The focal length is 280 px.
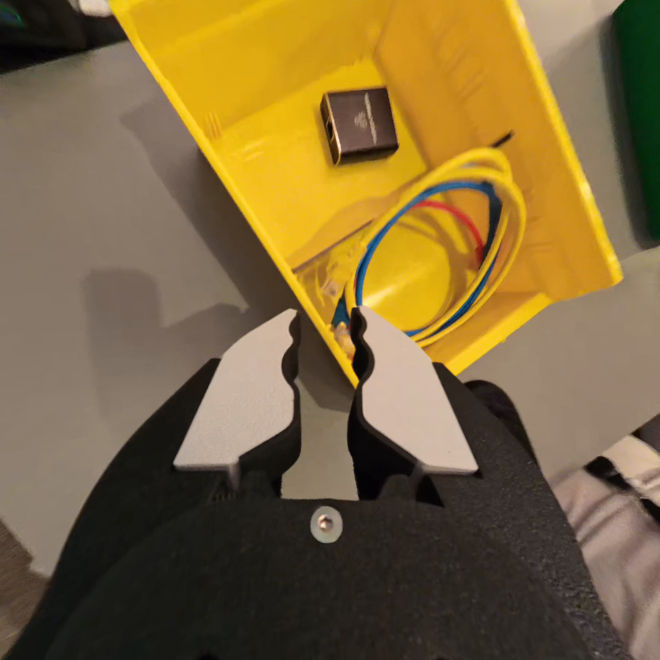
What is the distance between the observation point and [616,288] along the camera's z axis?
0.344 m

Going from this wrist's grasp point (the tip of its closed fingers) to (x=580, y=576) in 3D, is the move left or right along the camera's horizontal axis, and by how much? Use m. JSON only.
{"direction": "right", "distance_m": 0.044}

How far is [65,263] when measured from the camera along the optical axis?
0.702ft

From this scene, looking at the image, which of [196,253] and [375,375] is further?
[196,253]

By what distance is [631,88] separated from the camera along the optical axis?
12.48 inches

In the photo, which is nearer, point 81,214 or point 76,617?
point 76,617

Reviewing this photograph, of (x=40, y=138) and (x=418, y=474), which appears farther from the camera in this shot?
(x=40, y=138)

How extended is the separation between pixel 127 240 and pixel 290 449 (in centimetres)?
23.8

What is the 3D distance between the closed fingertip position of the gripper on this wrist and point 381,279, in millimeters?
142

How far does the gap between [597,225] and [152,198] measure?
1.091ft

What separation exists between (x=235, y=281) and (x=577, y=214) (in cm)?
26.5

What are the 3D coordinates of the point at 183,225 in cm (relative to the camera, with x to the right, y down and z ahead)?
(-12.2, -8.7, 23.1)

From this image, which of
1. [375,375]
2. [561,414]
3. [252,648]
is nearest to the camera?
[252,648]

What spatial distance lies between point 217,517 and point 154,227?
0.245 metres

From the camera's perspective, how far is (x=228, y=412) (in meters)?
0.075

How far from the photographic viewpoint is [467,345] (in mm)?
240

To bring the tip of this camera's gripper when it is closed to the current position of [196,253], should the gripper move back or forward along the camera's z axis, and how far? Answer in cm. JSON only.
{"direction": "forward", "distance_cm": 9.1}

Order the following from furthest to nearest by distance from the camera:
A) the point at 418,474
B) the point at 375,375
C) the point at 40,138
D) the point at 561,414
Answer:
the point at 561,414 → the point at 40,138 → the point at 375,375 → the point at 418,474

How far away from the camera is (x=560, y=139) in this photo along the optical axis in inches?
7.09

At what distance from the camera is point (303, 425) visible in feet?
0.882

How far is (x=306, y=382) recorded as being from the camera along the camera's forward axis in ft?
0.873

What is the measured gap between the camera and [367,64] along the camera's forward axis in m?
0.252

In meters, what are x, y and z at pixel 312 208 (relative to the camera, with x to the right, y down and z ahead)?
(-0.016, -0.110, 0.252)

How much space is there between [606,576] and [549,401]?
8.68 inches

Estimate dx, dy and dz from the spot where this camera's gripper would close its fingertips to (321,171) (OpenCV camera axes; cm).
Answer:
(-0.6, -13.5, 10.7)

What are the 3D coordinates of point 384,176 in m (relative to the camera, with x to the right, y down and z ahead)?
(0.052, -0.146, 0.264)

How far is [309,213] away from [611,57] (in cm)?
40.1
